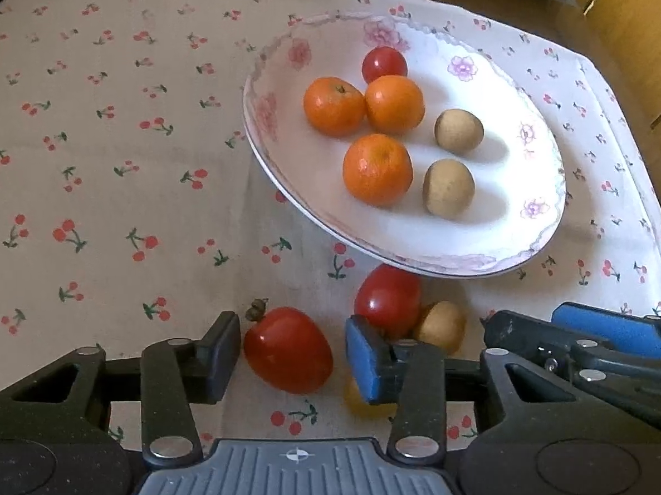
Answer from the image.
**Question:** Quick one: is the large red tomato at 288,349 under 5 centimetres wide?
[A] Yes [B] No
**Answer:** [A] Yes

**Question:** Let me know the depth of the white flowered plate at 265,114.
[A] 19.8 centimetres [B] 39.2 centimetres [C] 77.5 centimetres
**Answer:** [A] 19.8 centimetres

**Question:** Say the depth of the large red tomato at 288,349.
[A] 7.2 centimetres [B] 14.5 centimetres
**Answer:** [B] 14.5 centimetres

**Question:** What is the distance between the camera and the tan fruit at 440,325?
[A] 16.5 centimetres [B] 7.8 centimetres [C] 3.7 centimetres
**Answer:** [A] 16.5 centimetres

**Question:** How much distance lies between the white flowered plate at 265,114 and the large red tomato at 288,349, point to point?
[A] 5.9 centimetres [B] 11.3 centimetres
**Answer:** [B] 11.3 centimetres

